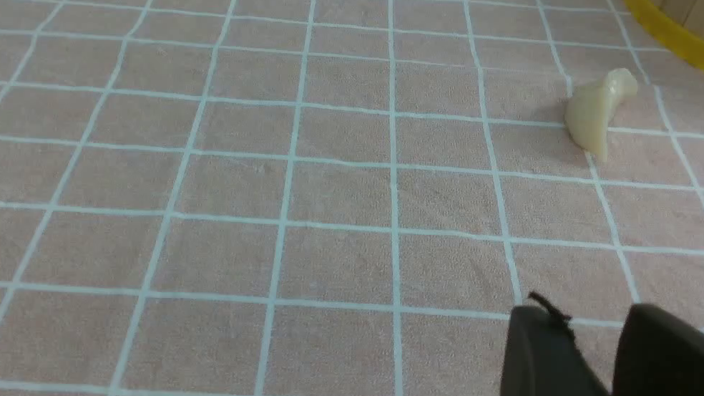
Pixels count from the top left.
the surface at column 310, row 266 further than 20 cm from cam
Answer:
Yes
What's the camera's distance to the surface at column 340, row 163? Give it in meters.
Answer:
0.300 m
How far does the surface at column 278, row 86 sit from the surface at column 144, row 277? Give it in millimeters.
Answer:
133 mm
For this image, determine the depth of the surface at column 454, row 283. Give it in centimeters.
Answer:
25.8 cm
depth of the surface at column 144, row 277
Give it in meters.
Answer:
0.248 m
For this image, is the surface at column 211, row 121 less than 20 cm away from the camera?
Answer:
No
